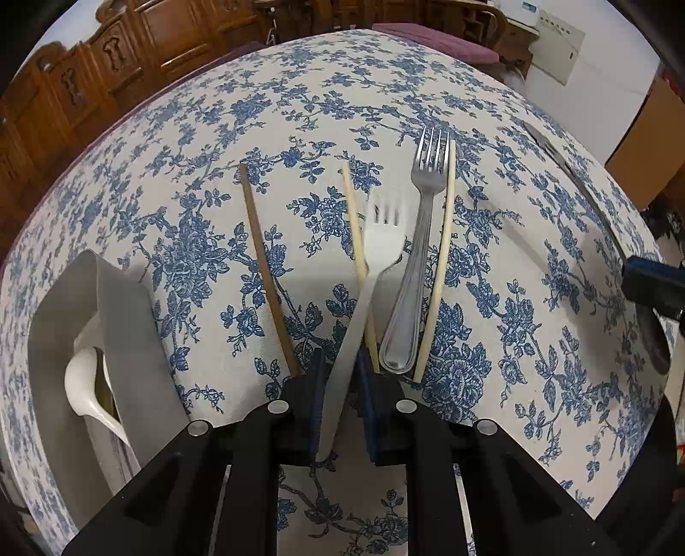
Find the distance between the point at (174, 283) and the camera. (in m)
Roughly 0.153 metres.

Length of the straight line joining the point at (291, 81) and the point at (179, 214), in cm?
Roughly 22.7 centimetres.

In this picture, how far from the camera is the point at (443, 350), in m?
Roughly 0.129 metres.

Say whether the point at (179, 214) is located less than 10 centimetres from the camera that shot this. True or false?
False.

